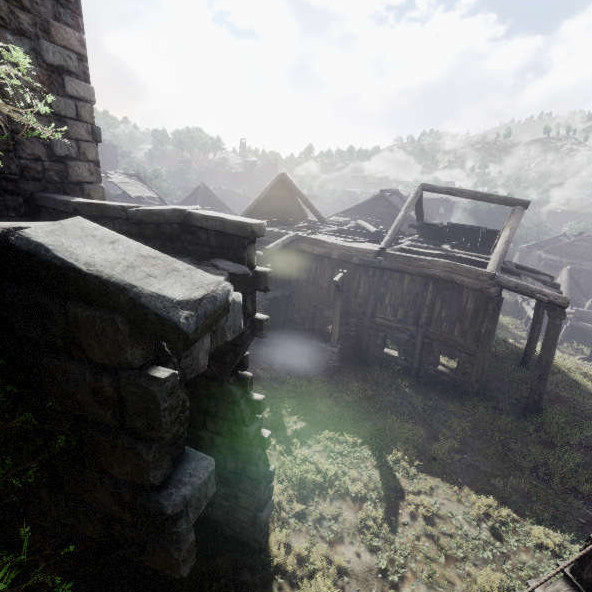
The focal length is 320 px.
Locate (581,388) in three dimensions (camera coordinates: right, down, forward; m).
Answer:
(13.22, 4.30, 15.18)

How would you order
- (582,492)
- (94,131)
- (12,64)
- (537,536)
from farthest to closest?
1. (582,492)
2. (537,536)
3. (94,131)
4. (12,64)

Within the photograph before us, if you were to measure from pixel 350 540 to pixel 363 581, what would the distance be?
87 cm

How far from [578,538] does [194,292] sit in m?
11.7

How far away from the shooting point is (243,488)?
6456 mm

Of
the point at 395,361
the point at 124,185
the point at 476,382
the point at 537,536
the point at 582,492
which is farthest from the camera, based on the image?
the point at 124,185

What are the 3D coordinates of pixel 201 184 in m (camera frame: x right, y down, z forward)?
(-11.58, -13.59, 38.92)

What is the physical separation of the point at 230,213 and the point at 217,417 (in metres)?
35.3

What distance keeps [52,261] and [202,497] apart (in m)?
1.91

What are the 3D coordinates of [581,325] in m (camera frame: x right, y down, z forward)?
(23.22, 2.41, 26.74)

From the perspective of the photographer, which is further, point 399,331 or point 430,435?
point 399,331

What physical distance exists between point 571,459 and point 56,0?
17.2 meters

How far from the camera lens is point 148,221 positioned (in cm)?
542

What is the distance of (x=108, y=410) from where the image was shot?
6.50ft

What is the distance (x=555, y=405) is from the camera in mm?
13631

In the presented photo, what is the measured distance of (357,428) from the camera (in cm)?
1137

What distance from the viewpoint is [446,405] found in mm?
13204

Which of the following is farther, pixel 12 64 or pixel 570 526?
pixel 570 526

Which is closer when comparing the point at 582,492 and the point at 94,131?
the point at 94,131

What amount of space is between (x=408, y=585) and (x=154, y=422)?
26.6 feet

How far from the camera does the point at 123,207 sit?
18.1 ft

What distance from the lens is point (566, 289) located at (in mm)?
30359

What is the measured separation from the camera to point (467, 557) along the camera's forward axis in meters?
7.54
